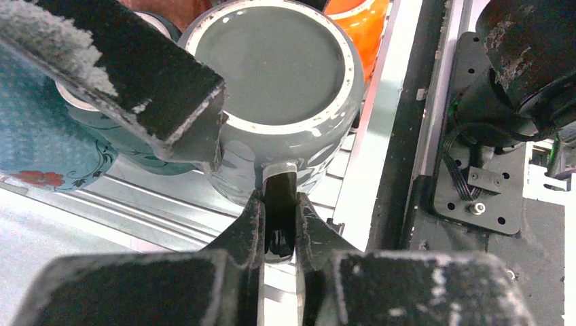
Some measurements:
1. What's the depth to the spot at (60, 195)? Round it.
Roughly 28 cm from the viewpoint.
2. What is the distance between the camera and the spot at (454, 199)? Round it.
Somewhere near 24 cm.
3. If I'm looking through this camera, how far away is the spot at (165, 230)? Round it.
I'd estimate 26 cm.
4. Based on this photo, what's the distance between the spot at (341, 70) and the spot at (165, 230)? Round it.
I get 22 cm.
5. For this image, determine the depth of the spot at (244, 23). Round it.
13 cm from the camera.
